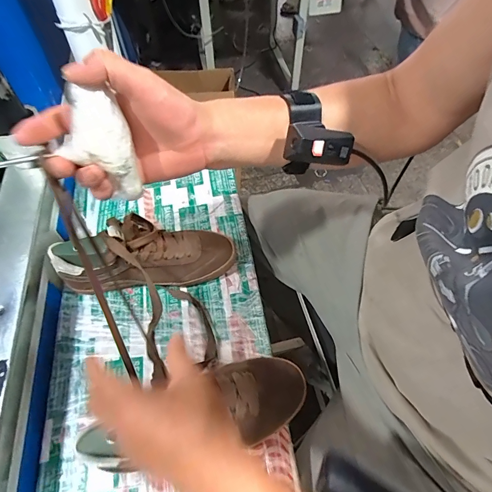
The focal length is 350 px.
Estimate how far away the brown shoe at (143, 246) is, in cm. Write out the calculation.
Opposite edges: (49, 259), (233, 244)
True size across the line of sight ≈ 28.8 cm
Apparent size = √((233 − 49)² + (259 − 244)²) = 185 px
Distance from the camera = focal length × true size ÷ apparent size = 350 × 28.8 ÷ 185 = 54.5 cm
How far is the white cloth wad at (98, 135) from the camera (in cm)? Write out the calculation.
Opposite edges: (114, 96), (114, 196)
True size across the line of sight ≈ 8.8 cm
Apparent size = 196 − 96 = 100 px
Distance from the camera = focal length × true size ÷ apparent size = 350 × 8.8 ÷ 100 = 30.8 cm
